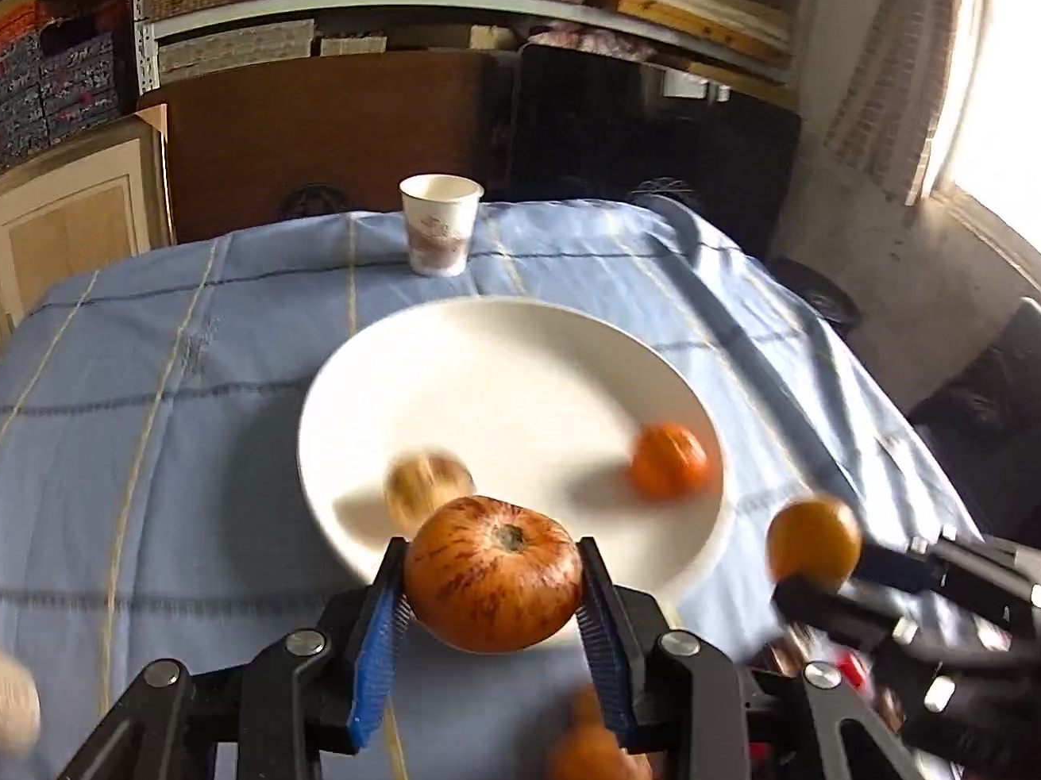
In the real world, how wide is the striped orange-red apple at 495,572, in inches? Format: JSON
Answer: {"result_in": 1.6}
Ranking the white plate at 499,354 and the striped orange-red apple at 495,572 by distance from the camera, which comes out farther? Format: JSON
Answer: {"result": "white plate"}
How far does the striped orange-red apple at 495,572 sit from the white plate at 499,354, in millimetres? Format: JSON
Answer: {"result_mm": 276}
